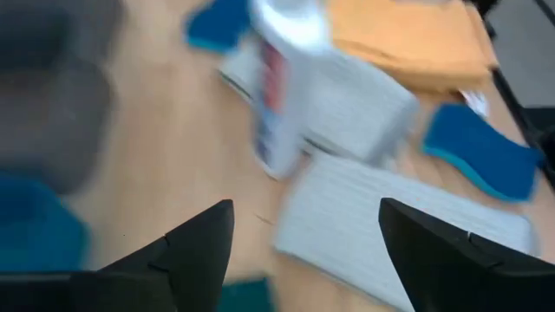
The white bottle at x=290, y=22: how far in front of the fingers, along the direction the hand points? Reply in plain English. -> I'd say 45 mm.
Are you pointing at the white bottle at x=290, y=22 closely enough that the miss is under 38 mm? -> No
Relative to my fingertips, how far to the side is the blue sponge at x=496, y=163? Reply in plain English. -> 202 mm to the right.
Say the depth of the blue sponge at x=496, y=163. Reply in plain English. -> Roughly 273 mm from the viewpoint.
